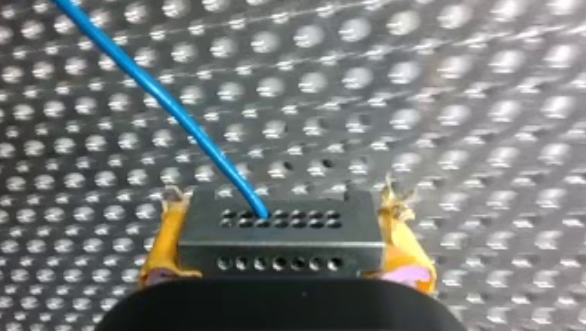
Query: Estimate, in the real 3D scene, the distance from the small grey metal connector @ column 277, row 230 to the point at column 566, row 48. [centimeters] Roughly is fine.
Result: 16 centimeters
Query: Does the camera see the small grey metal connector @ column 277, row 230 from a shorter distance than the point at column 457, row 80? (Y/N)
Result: Y
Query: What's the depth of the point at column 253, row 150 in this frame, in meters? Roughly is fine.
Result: 0.26 meters
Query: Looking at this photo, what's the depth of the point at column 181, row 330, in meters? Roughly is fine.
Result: 0.08 meters
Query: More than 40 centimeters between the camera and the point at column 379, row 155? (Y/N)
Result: N
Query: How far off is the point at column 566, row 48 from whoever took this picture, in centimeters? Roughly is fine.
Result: 22 centimeters
